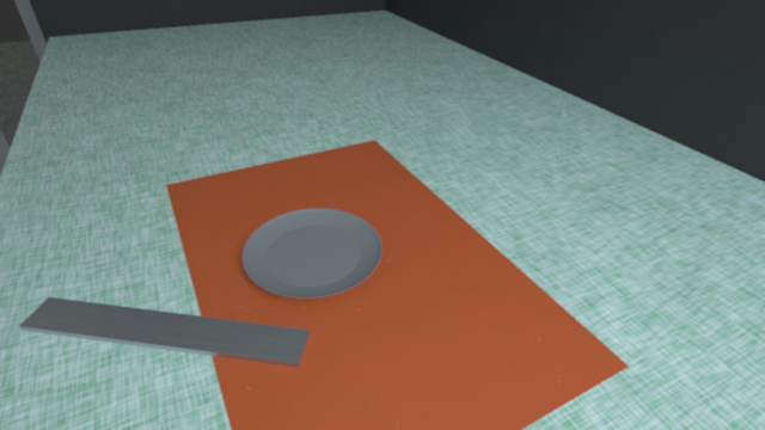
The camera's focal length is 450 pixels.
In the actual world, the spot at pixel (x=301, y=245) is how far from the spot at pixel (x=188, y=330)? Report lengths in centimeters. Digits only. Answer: 14
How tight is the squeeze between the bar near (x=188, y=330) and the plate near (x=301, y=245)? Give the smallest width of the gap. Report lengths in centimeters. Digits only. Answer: 3
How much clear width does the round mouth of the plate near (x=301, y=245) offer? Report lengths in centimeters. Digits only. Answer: 14
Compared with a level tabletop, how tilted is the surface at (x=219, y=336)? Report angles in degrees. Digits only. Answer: 0
